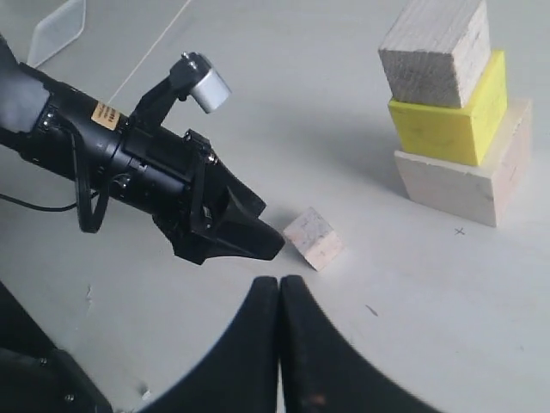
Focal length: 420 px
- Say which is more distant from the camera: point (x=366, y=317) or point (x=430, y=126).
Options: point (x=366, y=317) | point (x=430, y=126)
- point (x=366, y=317)
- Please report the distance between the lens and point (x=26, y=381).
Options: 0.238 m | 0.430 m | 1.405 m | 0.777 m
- 0.430 m
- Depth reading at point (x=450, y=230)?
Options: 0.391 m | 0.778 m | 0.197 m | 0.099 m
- 0.391 m
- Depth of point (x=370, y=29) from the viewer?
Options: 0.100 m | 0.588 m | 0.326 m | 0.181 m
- 0.588 m
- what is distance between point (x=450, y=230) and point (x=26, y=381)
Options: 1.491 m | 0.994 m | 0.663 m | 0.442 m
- 0.442 m
